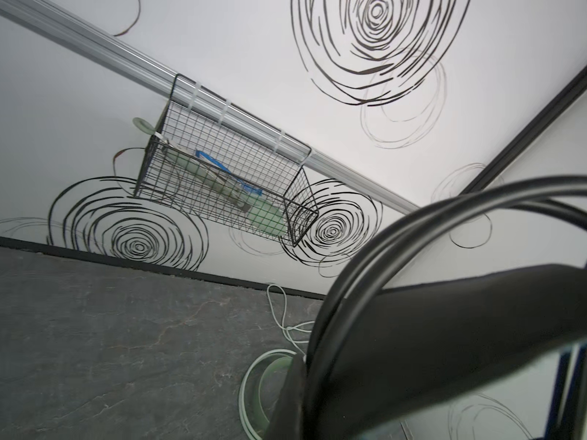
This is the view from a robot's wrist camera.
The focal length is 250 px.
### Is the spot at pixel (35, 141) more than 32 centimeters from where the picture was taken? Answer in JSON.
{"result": true}

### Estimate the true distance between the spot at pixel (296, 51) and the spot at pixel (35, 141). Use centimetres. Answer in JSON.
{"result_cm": 48.1}

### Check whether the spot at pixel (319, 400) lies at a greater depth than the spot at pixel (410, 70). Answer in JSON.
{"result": false}

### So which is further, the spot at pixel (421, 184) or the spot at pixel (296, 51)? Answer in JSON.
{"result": "spot at pixel (421, 184)"}

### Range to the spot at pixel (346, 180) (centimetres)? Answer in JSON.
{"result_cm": 58.7}

